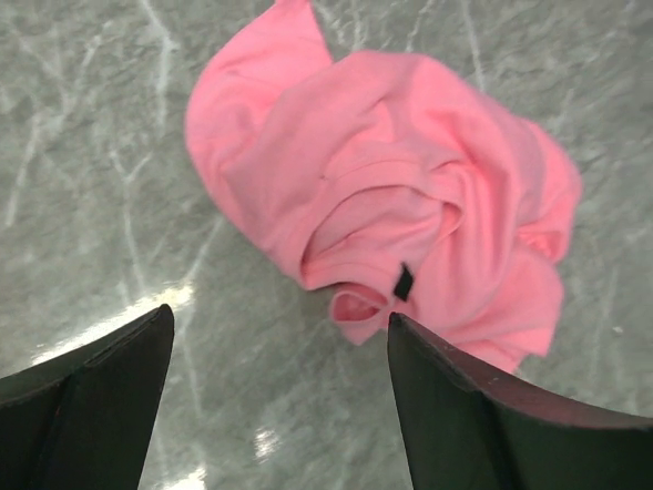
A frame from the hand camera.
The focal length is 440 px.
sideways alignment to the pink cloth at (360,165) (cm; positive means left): -4
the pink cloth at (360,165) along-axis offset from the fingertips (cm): 14
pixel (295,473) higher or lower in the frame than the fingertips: lower
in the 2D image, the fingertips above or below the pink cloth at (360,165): below
